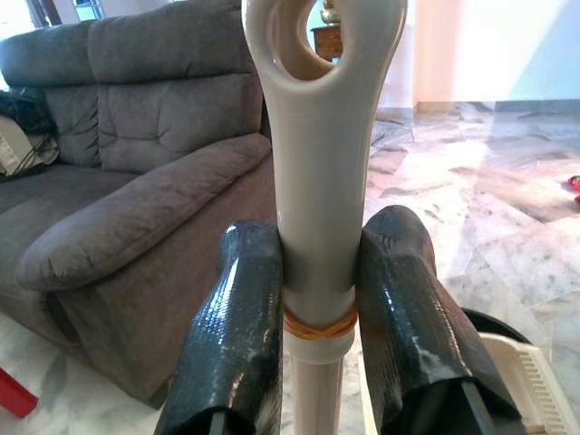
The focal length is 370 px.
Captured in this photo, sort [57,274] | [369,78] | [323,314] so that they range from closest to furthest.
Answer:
1. [369,78]
2. [323,314]
3. [57,274]

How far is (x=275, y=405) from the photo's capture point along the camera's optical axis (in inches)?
2.81

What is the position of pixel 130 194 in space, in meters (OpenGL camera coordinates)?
(-0.374, 0.051, -0.854)

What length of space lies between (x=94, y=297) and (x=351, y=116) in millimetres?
825

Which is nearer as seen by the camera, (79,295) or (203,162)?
(79,295)

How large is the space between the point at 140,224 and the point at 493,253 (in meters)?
1.163

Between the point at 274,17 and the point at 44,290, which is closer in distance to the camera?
the point at 274,17

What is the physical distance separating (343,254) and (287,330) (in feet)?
0.093

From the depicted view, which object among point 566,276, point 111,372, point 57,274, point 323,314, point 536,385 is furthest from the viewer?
point 566,276

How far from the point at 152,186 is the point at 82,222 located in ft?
0.552

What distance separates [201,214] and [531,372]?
2.323 ft

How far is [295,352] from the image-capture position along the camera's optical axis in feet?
0.345

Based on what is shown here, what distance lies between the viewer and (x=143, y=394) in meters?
0.915

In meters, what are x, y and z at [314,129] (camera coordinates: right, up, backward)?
(0.004, 0.017, -0.070)

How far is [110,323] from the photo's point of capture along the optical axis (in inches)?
31.08

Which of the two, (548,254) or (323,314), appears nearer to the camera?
(323,314)

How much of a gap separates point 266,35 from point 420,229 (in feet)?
0.214

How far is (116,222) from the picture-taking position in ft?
2.558

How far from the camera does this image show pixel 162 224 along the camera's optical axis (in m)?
0.814

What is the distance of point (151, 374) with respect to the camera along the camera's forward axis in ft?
2.878

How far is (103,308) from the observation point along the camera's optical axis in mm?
769

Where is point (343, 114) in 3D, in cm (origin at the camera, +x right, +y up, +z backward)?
(0.9, 1.9, -6.9)

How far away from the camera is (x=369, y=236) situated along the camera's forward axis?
91 millimetres
